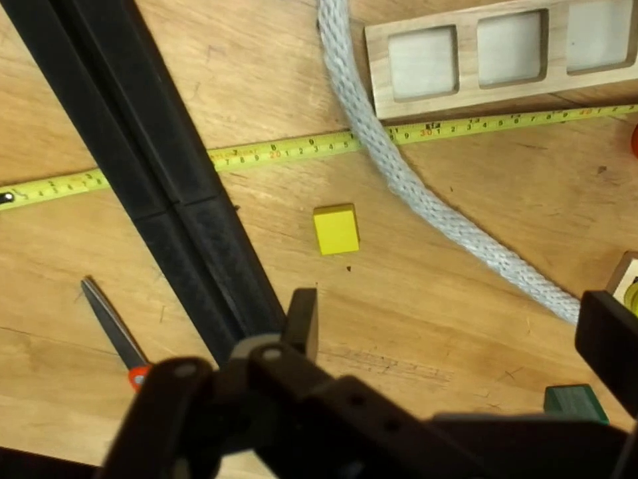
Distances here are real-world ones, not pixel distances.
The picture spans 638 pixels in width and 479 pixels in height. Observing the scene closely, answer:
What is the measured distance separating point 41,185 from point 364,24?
236mm

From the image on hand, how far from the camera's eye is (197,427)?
0.338 feet

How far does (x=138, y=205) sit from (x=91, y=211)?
4.8 cm

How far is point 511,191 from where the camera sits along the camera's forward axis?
323 millimetres

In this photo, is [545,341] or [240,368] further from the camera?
[545,341]

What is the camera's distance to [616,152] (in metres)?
0.304

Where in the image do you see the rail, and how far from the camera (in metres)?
(163, 175), 0.325 metres

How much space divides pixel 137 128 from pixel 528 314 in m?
0.309

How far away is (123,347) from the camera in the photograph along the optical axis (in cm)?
41.0

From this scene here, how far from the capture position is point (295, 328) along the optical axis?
0.130 m

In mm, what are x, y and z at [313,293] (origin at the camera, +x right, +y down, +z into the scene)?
(-2, 16, 148)

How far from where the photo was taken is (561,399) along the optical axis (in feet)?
1.303

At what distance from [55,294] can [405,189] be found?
280mm

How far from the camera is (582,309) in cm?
15.3

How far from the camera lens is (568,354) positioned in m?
0.386

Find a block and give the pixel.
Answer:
[336,230]

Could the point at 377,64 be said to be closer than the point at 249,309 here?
Yes

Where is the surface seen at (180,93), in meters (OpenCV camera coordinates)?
(-0.084, -0.089, 0.308)

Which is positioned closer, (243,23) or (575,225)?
(243,23)
